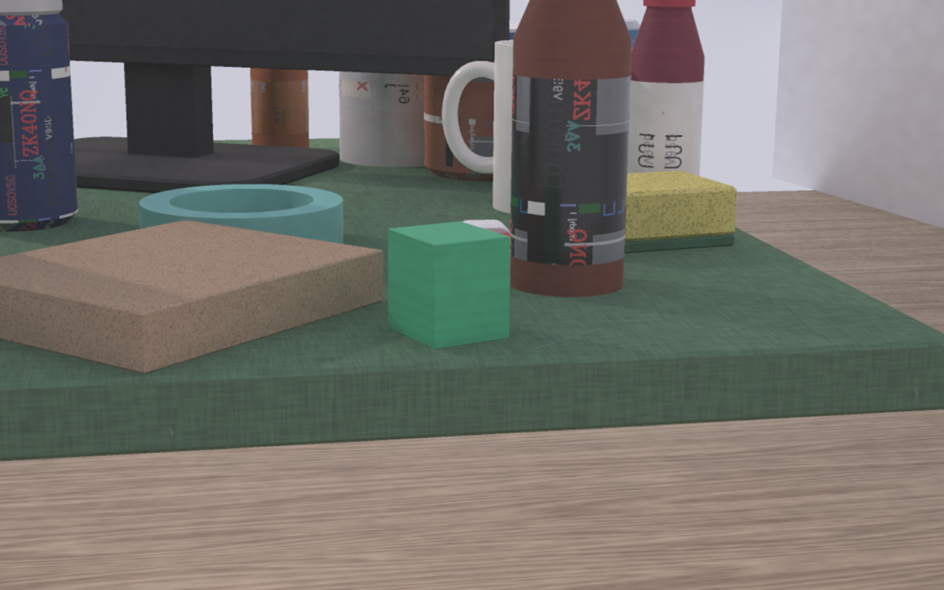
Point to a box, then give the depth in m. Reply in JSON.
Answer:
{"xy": [178, 292], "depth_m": 0.581}

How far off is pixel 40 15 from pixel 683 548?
68.62 inches

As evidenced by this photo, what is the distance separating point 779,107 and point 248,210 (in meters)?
5.435

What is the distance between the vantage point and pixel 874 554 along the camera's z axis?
2.341 m

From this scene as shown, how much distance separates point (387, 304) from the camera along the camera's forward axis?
2.184ft

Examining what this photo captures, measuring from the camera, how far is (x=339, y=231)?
30.76 inches

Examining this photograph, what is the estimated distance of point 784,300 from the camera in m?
0.679

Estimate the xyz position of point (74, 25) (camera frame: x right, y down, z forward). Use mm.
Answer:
(-277, -188, 1035)

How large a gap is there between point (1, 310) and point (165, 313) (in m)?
0.083

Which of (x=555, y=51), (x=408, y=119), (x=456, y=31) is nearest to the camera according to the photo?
(x=555, y=51)

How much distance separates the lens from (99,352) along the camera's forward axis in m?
0.566

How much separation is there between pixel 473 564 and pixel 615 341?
1.728 metres

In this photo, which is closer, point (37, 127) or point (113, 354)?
point (113, 354)

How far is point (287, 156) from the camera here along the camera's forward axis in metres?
1.047

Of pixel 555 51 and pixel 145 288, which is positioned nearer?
pixel 145 288

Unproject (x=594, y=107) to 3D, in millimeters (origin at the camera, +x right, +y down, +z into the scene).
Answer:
(55, -84, 663)

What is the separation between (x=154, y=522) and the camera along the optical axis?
2442mm

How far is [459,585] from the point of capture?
7.257ft
